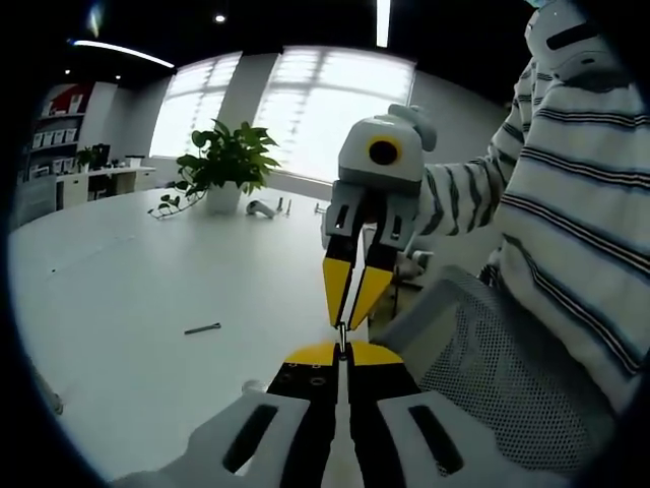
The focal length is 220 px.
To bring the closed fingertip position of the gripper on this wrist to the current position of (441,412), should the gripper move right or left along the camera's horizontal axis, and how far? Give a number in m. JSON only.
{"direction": "right", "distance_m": 0.028}

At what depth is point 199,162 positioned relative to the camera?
58.7cm

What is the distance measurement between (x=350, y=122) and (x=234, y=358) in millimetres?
2452

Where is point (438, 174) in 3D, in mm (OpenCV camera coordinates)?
(140, -104, 266)

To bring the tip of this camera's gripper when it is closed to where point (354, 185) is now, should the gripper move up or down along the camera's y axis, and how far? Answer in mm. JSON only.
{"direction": "up", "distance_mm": 118}

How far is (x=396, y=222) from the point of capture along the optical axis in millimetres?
181

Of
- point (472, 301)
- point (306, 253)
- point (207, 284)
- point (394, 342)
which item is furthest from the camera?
point (306, 253)

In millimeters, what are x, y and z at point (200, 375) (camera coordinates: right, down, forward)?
(-142, 131, 159)

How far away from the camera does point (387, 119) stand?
0.16 metres

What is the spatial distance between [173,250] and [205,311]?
0.23 meters

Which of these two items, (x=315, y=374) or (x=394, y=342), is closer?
(x=315, y=374)

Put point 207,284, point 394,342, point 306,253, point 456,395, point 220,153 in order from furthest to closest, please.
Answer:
point 220,153 > point 306,253 > point 207,284 > point 394,342 > point 456,395

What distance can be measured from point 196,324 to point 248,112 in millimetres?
2782

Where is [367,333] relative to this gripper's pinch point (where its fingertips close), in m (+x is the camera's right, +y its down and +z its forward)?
(0.040, 0.072, 0.193)

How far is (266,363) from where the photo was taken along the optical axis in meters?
0.21

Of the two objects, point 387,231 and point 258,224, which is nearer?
point 387,231

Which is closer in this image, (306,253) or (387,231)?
(387,231)

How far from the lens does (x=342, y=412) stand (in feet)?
0.56

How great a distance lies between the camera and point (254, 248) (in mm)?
506

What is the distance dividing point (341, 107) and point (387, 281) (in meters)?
2.50

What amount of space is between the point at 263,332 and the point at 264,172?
73.1cm

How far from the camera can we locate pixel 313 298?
372mm

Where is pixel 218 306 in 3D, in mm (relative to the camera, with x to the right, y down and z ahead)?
(-175, 85, 273)

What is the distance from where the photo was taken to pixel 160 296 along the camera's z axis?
0.778 ft

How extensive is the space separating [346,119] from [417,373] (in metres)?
2.46

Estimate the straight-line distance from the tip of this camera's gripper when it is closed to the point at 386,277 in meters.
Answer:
0.06

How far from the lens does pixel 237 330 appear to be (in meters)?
0.24
